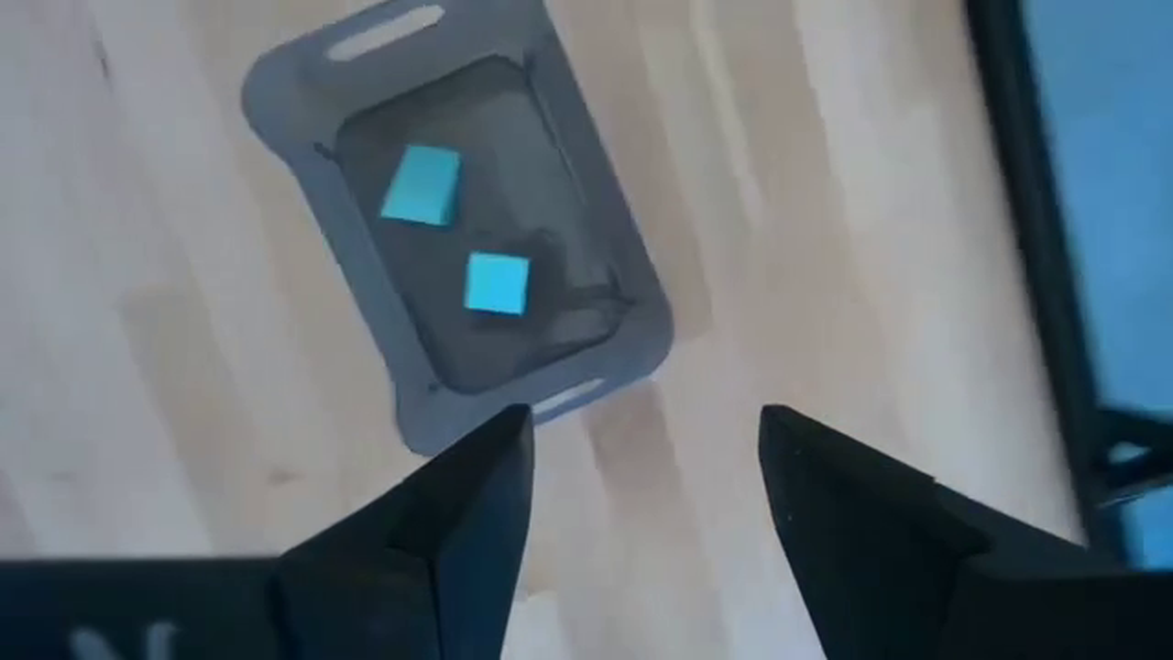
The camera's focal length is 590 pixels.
The real width of the small teal block located at x=422, y=193 is roughly 33 mm.
The distance from the camera to the small teal block located at x=422, y=193 is 314 mm.
